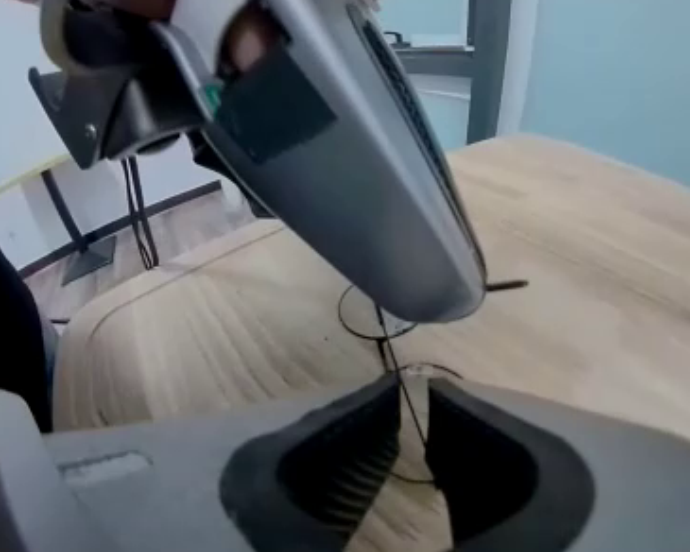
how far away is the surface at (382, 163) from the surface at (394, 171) about 0.4 cm
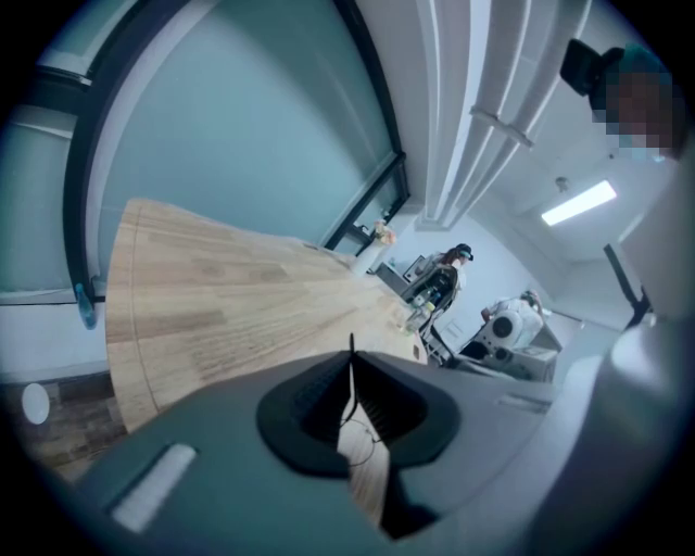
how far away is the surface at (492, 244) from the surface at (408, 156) about 276.2 cm
